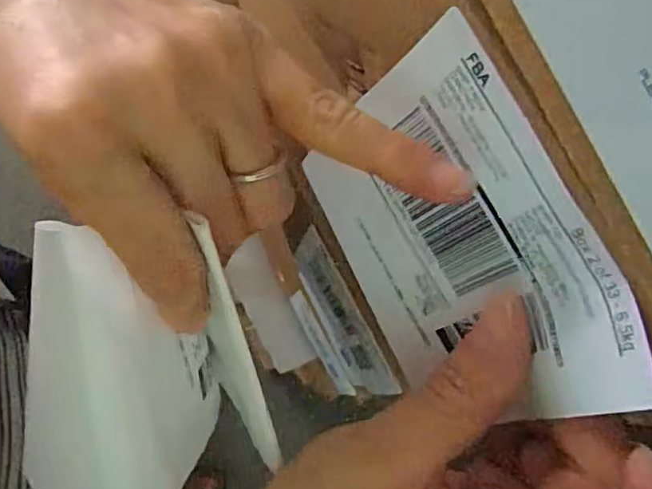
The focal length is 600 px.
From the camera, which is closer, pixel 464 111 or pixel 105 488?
pixel 464 111

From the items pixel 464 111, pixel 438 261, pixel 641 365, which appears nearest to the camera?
pixel 641 365

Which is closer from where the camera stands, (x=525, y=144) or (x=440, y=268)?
(x=525, y=144)

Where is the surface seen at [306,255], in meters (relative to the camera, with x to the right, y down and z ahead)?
(-0.012, 0.007, 0.354)

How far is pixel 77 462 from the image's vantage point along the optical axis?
19.0 cm

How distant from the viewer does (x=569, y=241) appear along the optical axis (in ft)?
0.475

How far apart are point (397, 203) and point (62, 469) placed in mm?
138

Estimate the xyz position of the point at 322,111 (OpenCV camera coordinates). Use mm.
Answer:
(-1, -33, 151)

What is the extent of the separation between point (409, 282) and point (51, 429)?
4.84 inches

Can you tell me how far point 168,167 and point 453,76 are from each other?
73mm

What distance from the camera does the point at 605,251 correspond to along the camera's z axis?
0.454 feet

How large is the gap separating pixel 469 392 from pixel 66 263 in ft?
0.358

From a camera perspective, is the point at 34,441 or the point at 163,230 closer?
the point at 163,230

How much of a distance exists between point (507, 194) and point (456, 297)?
36 millimetres

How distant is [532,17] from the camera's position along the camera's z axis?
0.117 metres

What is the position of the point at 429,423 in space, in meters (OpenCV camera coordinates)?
(0.026, 0.046, 0.158)

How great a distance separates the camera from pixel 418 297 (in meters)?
0.183

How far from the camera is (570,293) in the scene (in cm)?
14.9

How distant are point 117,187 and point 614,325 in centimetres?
11.5

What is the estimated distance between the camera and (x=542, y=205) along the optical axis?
0.146 metres

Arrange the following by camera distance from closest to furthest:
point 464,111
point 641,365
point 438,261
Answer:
point 641,365
point 464,111
point 438,261

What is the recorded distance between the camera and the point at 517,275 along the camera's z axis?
0.526 ft

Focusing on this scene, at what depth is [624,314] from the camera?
0.138 metres
